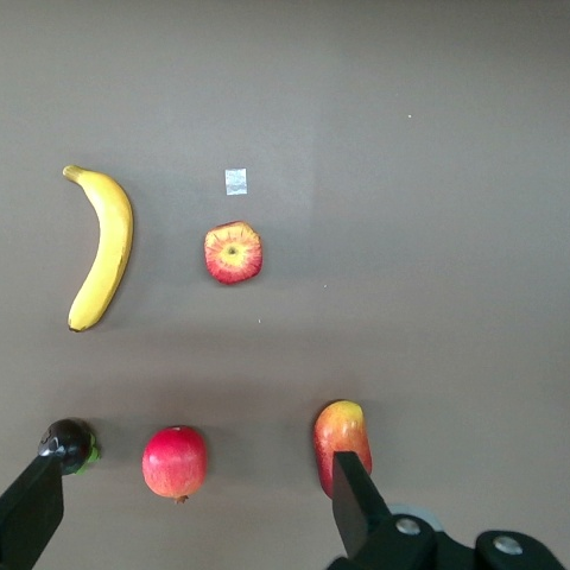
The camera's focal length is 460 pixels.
The displacement taking the apple at (234, 252) to the elongated fruit at (343, 441), expressed in the camera's left/right, up/down and forward/back, is 12.6 cm right, 21.4 cm down and 3.6 cm forward.
If the elongated fruit at (343, 441) were picked up and set down at the round red fruit at (175, 461), it would have traveled across the image to the left.
Vertical direction in the photo, the dark fruit at (69, 445) to the small pale square at (236, 181): up.
The small pale square at (236, 181), compared to the elongated fruit at (343, 441), appears on the left side in the image.
In image coordinates, the gripper lies on the following side of the dark fruit at (69, 445): right.
For the round red fruit at (175, 461) versus the small pale square at (236, 181) in the camera frame, the vertical direction is down.
